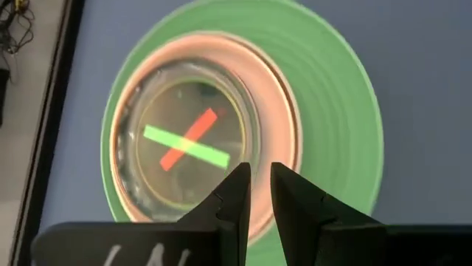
the large green plate at pixel [332, 111] alignment move from the gripper axis (cm; use signs: + is right and up): (6, 1)
axial distance tip to the small translucent plate at pixel [184, 140] (cm): 11
sideways alignment to the small translucent plate at pixel [184, 140] (cm; use signs: + is right): -6
L/R of the pale pink-rimmed plate at pixel [284, 111] w.r.t. gripper: right
the large green plate at pixel [332, 111] along-axis offset from the fingertips (cm): 8
forward end effector travel left to the pale pink-rimmed plate at pixel [284, 111] (cm): 8
